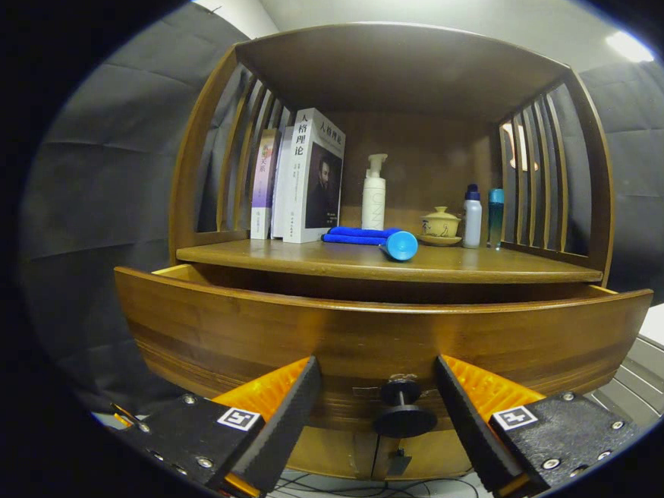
So how far away from us is the tabletop at x=309, y=259 in this picture?
(1) 47.4 centimetres
(2) 25.6 centimetres

2

So how far away from us is the saucer at x=440, y=242 in this picture?
(1) 26.5 centimetres
(2) 42.1 centimetres

2

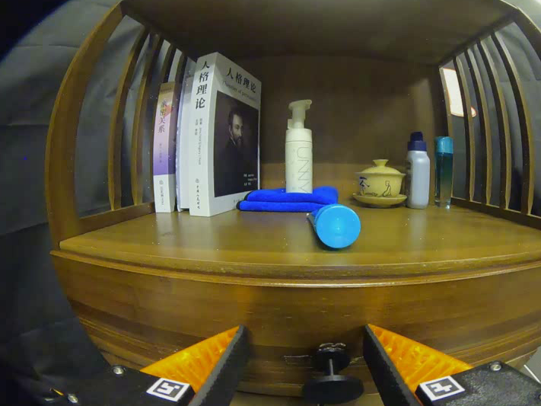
So how far away from us is the white pump bottle at x=298, y=150 in this picture?
(1) 20.3 centimetres
(2) 38.0 centimetres
(3) 71.0 centimetres

2

So how far away from us is the drawer at x=267, y=321 in this picture?
(1) 26.5 centimetres
(2) 13.5 centimetres
(3) 52.0 centimetres
(4) 102.0 centimetres

2

